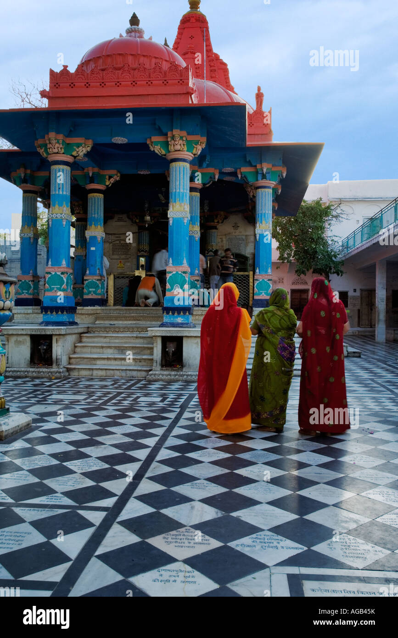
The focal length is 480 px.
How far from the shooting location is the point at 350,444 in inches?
190

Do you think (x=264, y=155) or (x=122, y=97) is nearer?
(x=122, y=97)

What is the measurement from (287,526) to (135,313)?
28.3 feet

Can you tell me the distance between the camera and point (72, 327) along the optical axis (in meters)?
9.39

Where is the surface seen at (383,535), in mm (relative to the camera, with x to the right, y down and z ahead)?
(1100, 1287, 2855)

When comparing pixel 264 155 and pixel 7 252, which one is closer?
pixel 264 155

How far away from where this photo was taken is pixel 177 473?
385 centimetres

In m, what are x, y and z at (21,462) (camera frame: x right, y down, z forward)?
(-1.51, 1.22, 4.09)

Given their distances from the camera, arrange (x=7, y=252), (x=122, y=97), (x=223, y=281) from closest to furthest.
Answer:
(x=122, y=97)
(x=223, y=281)
(x=7, y=252)

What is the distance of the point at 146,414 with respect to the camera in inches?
236

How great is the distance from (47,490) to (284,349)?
282 centimetres

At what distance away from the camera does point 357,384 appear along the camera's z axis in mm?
8555

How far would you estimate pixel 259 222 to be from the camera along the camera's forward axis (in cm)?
1161

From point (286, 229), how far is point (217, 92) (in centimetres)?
1275

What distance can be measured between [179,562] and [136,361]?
670cm

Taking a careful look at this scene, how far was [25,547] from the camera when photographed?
2639 mm

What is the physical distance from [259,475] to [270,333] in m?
1.79

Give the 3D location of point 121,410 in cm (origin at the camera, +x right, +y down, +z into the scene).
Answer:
(-100, 118, 616)

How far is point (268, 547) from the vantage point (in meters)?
2.66

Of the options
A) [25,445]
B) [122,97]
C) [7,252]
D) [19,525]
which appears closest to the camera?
[19,525]

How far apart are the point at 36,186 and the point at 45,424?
315 inches

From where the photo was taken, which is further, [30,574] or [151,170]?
[151,170]
